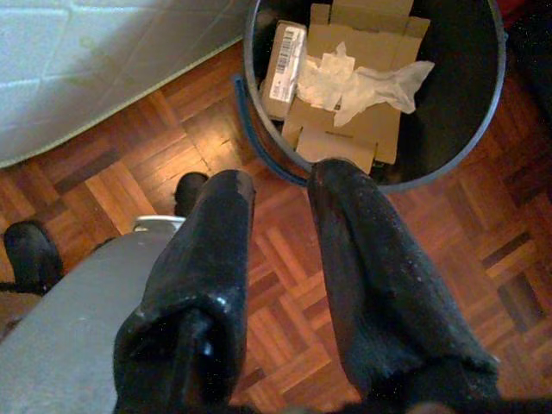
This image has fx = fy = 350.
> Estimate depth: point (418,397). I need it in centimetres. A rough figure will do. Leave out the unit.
7
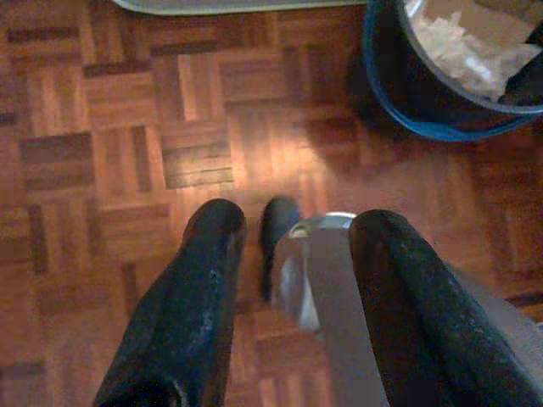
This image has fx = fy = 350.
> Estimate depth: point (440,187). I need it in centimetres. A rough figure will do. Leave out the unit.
66
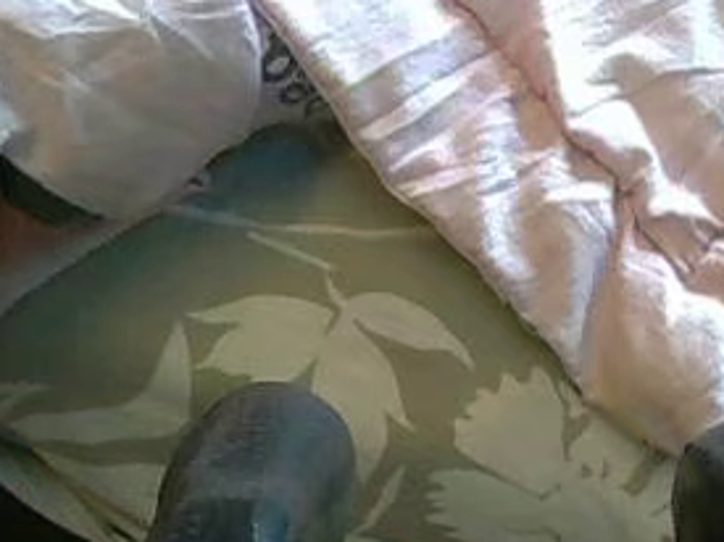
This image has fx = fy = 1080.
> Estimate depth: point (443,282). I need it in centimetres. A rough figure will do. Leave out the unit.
31
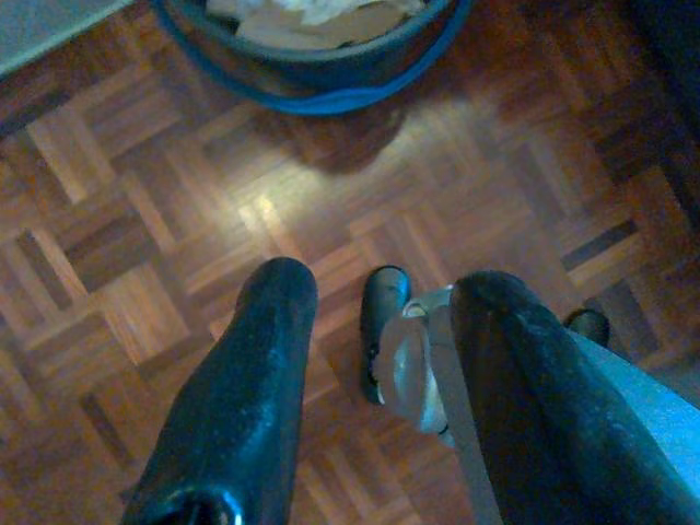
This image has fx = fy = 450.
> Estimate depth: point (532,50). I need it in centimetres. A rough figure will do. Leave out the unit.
59
